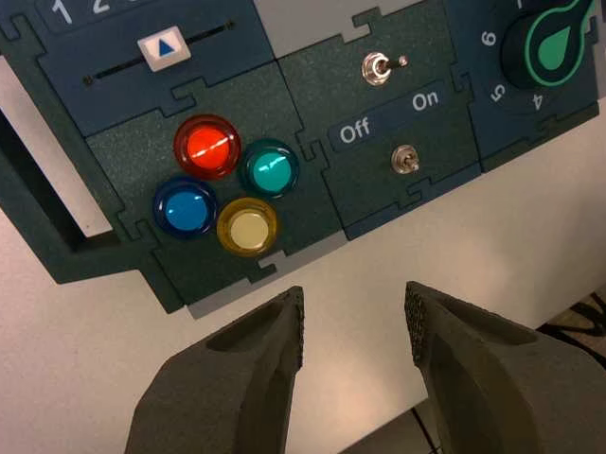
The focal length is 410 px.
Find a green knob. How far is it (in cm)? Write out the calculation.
Location: (545, 37)
Edges: (504, 43), (585, 43)
Size in pixels = 585 - 504 = 81 px
Real size ≈ 4.7 cm
Depth = focal length · real size / size in pixels = 410 · 4.7 / 81 = 23.8 cm
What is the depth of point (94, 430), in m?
0.319
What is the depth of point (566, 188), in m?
0.401
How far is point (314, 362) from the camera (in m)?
0.366
